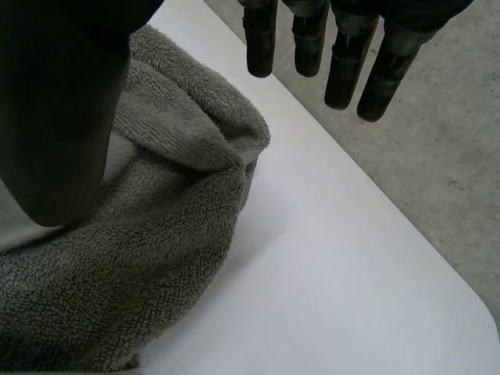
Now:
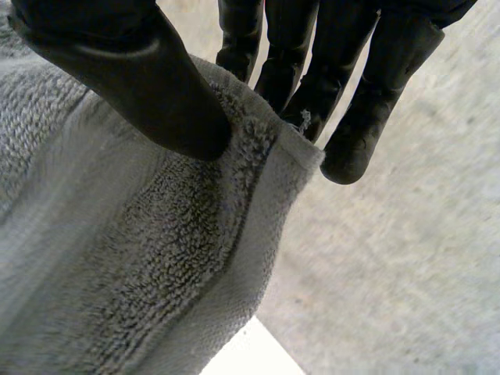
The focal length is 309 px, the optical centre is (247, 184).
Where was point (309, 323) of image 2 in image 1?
[465, 209]
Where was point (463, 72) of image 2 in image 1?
out of view
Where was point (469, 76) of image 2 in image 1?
out of view
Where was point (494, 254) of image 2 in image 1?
out of view
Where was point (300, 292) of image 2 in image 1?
[457, 172]
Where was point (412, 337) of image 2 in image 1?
out of view
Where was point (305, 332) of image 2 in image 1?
[457, 219]
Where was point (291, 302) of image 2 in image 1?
[443, 184]
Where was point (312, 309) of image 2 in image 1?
[471, 192]
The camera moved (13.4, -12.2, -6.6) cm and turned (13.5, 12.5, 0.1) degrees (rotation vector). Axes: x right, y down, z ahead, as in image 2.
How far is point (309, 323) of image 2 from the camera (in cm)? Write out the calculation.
In image 1: (465, 209)
Lens distortion: small
Without the rotation = (465, 209) rotated by (-13.5, -12.5, -0.1) degrees = (383, 277)
Shift in x = 383 - 309 = 74 px
Pixels from centre = 383 - 247 = 136 px
Depth = (focal length · move right - pixels from centre · move ahead) / shift = (309 · 13.4 - 136 · (-6.6)) / 74 = (4140.6 - (-897.6)) / 74 = 5038.2 / 74 = 68.1 cm
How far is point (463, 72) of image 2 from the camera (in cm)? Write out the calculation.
In image 1: out of view, so can't triangulate
Estimated depth ≈ 54.0 cm
